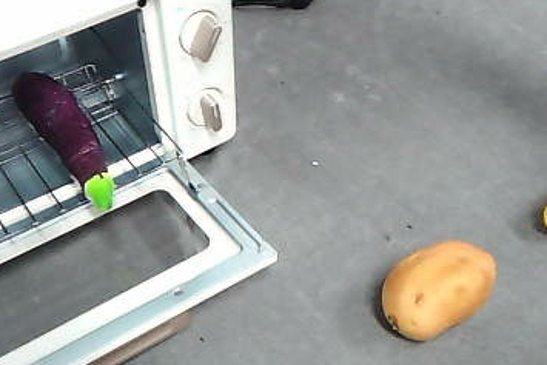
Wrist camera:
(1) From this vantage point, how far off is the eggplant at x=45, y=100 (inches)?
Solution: Estimated at 22.6 inches.
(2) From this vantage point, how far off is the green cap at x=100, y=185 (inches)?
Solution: Estimated at 21.0 inches.
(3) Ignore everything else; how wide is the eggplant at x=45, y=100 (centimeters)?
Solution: Around 3.6 centimeters across.
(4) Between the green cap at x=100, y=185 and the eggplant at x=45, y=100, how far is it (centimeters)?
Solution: 9.8 centimeters
